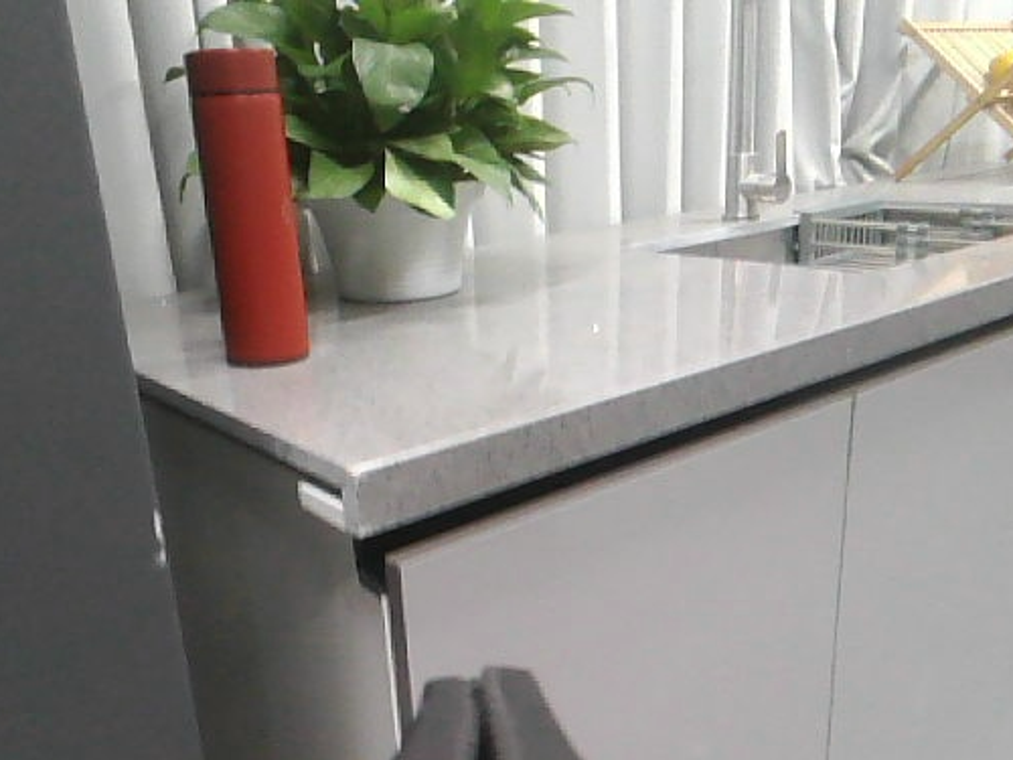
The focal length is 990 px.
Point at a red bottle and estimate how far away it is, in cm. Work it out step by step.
Location: (246, 205)
Edges: (229, 49), (272, 365)
Size in the image = √((272 - 229)² + (365 - 49)²) = 319 px
True size ≈ 23.8 cm
Depth = focal length × true size / size in the image = 990 × 23.8 / 319 = 73.9 cm
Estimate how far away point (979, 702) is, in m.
1.271
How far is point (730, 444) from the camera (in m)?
0.806
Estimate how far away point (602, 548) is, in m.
0.733
